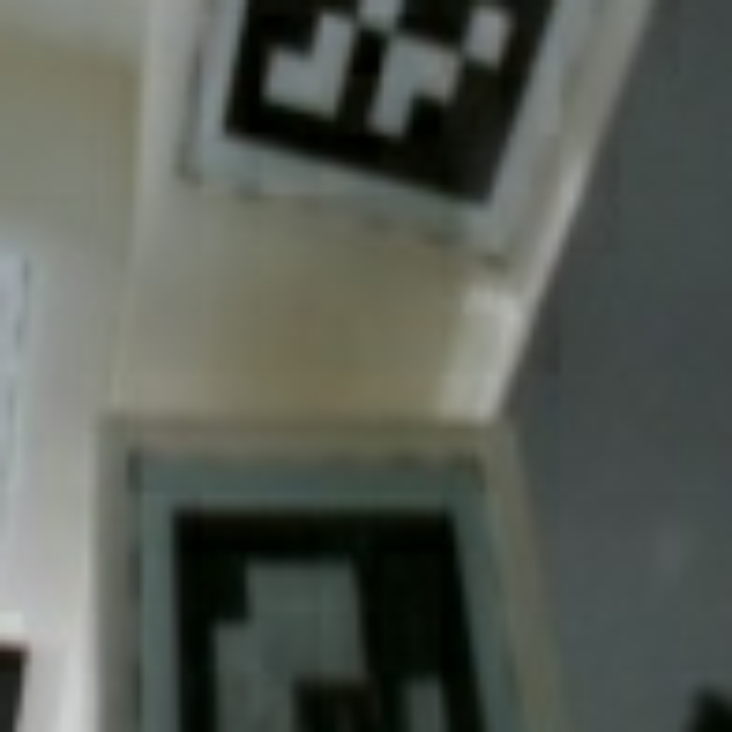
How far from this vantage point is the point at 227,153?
0.081 meters

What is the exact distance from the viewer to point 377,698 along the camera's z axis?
0.259ft

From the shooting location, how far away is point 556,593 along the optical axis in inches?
11.57

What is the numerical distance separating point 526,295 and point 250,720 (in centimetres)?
2.9

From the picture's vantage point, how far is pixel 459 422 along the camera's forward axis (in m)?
0.089

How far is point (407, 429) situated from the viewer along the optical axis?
8.7 cm

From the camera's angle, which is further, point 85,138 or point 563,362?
point 563,362

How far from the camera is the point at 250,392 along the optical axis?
0.302 ft

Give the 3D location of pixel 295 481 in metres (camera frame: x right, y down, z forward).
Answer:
(-0.005, 0.005, 0.083)

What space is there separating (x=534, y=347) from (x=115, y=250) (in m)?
0.176

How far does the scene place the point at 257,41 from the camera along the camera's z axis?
0.077 meters

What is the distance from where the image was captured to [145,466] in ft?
0.266

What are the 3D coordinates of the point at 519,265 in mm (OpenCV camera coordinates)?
(11, -4, 89)

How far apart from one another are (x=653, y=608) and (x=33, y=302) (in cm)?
23.7

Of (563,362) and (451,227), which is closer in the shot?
(451,227)

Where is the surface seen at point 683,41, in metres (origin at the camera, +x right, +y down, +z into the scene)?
(0.056, -0.033, 0.219)

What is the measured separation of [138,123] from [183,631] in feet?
0.073

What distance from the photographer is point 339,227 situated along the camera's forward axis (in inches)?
3.36

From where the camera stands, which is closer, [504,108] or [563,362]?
[504,108]

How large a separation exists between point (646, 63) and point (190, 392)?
0.485ft
